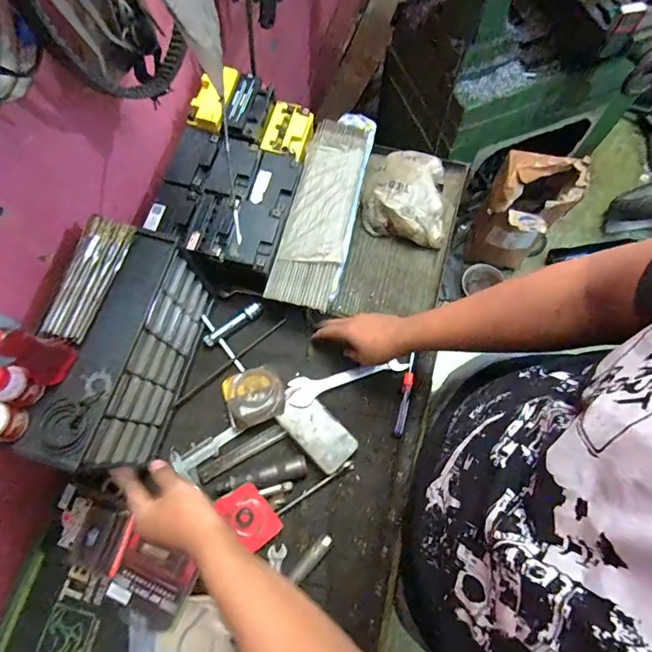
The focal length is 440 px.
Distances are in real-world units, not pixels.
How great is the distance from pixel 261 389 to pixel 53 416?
11.51 inches

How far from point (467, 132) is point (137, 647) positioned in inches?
52.76

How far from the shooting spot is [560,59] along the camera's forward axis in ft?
3.69

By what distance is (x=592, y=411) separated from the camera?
253mm

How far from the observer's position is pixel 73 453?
1.567 feet

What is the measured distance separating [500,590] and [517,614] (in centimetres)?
2.0

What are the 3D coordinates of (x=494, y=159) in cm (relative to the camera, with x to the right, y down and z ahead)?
(54.9, -54.0, 141.9)

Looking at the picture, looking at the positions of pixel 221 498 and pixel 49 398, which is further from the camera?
pixel 221 498

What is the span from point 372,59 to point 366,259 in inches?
40.86

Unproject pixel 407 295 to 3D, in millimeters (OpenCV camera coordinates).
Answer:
(139, -52, 749)

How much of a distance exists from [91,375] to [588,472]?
49.0 centimetres

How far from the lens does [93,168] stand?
591 millimetres

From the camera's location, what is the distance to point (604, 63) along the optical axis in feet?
3.69

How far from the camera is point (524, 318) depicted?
454 millimetres

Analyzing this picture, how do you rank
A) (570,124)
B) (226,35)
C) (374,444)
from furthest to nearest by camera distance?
(570,124) → (226,35) → (374,444)

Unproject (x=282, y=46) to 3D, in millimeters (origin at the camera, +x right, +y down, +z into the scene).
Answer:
(-133, -854, 1332)

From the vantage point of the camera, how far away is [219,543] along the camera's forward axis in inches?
16.74

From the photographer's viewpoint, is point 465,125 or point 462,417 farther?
point 465,125

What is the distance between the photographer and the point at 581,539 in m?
0.24

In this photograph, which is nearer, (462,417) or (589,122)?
(462,417)

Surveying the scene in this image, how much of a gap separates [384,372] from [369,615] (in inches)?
13.14

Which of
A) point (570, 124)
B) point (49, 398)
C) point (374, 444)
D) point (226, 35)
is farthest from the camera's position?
point (570, 124)

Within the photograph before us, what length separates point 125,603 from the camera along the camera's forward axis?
1.957ft
